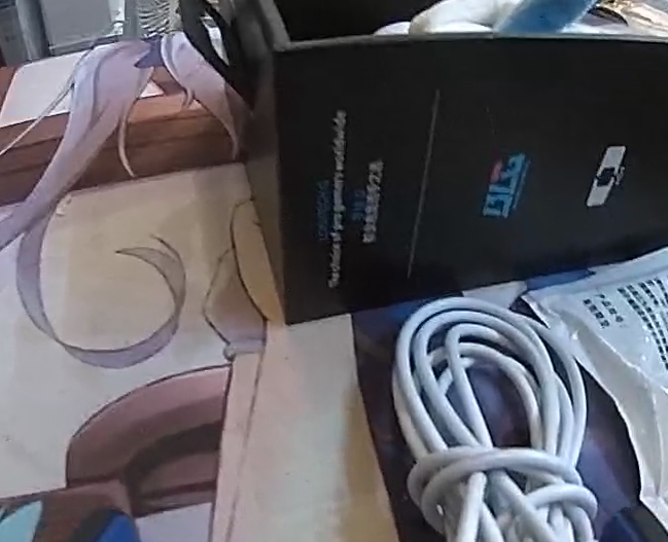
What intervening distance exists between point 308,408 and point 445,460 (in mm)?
41

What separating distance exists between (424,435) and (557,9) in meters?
0.104

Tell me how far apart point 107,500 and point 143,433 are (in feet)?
0.058

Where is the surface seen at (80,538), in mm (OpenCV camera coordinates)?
(-43, 43, 92)

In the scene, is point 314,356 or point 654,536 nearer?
point 654,536

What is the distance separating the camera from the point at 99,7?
300 mm

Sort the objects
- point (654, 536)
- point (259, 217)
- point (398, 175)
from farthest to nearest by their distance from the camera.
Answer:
point (259, 217) → point (398, 175) → point (654, 536)

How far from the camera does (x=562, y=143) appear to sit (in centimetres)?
13.3

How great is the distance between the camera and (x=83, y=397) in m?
0.140

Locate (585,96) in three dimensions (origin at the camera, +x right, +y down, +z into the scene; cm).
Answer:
(5.3, -3.8, 12.4)

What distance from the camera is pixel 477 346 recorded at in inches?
5.59

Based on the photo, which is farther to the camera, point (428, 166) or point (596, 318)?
point (596, 318)

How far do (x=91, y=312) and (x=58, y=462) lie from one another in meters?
0.043

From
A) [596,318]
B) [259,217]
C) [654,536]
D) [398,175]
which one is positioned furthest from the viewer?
[259,217]

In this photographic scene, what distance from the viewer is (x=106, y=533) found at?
0.311 feet

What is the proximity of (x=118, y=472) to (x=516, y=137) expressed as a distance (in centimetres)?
11.2

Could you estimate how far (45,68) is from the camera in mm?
252

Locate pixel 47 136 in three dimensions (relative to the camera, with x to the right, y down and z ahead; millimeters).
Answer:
(-105, -52, 214)

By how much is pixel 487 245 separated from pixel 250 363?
64 mm

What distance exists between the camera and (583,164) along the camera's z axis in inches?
5.47

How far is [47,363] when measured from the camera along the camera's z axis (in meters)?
0.146

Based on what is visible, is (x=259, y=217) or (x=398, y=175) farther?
(x=259, y=217)

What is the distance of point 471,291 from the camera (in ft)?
0.535
